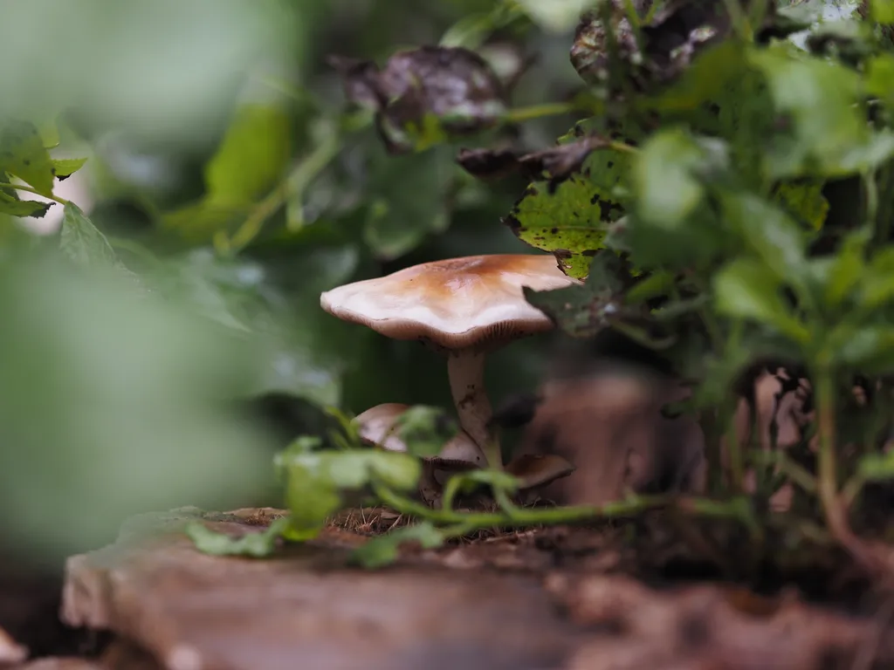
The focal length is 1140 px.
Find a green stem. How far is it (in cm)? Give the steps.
Position in the image: (560, 513)
Endpoints: (383, 502), (748, 510)
Span in pixels = sqrt((748 - 383)^2 + (510 - 502)^2) = 365 px
Actual span: about 7.4 cm
Depth = focal length * actual span / span in pixels = 1140 * 7.4 / 365 = 23.1 cm
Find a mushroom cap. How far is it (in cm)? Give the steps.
Position in the image: (452, 300)
Endpoints: (326, 309), (578, 283)
Span in pixels = sqrt((578 - 326)^2 + (309 - 283)^2) = 253 px
Actual span: about 6.6 cm
Depth = focal length * actual span / span in pixels = 1140 * 6.6 / 253 = 29.7 cm
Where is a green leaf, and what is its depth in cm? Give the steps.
Position in the image: (574, 208)
Endpoints: (540, 248), (622, 151)
Span in pixels = sqrt((622 - 540)^2 + (248 - 151)^2) = 127 px
Actual span: about 3.1 cm
Depth = focal length * actual span / span in pixels = 1140 * 3.1 / 127 = 27.8 cm
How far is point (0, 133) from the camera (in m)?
0.273
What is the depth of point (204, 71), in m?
0.310
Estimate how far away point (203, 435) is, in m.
0.254
